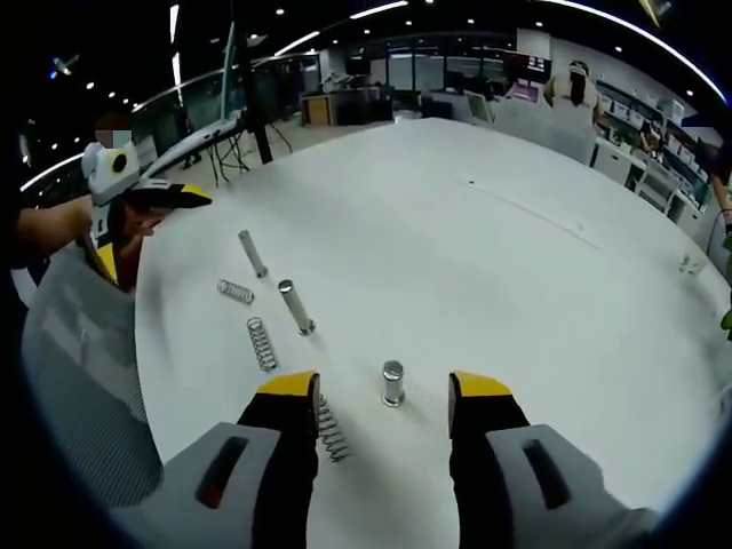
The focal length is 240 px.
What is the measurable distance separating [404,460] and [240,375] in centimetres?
14.8

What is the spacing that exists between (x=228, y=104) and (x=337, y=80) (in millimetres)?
4995

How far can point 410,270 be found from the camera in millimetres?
251

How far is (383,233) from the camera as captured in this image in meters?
0.298

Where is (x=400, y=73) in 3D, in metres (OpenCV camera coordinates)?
(0.537, -4.276, 3.942)

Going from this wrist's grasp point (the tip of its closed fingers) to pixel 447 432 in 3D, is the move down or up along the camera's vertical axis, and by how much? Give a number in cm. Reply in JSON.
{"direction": "down", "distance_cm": 4.9}

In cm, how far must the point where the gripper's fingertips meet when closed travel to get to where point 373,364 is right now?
5.5

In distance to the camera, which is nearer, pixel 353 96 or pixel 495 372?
pixel 495 372

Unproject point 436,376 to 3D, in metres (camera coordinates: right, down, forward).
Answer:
(0.046, 0.080, 0.168)

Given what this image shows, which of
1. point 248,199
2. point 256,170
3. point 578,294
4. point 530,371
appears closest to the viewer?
point 530,371

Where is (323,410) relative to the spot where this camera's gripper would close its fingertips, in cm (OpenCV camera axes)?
(-4.2, 3.8, 2.6)

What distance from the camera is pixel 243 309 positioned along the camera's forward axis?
0.224m

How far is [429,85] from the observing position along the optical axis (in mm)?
3940

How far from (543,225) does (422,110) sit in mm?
5001

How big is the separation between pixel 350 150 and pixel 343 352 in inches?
21.40

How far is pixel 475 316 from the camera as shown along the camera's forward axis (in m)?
0.204

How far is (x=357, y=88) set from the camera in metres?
3.841

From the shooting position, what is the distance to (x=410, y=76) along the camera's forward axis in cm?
393.1

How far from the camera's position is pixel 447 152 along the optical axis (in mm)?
534

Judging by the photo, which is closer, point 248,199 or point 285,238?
point 285,238

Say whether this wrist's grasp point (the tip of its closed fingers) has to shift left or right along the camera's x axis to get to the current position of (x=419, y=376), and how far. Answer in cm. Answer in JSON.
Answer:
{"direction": "right", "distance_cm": 2.8}

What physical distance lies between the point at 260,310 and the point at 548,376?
0.274 metres

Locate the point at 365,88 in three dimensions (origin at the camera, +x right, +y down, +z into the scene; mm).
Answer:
(-213, -3674, 3866)

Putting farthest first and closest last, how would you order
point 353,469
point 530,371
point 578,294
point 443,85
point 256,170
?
point 443,85 > point 256,170 > point 578,294 > point 530,371 > point 353,469

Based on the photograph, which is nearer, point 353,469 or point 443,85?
point 353,469

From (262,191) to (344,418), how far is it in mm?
443

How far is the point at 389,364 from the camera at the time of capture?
122 millimetres
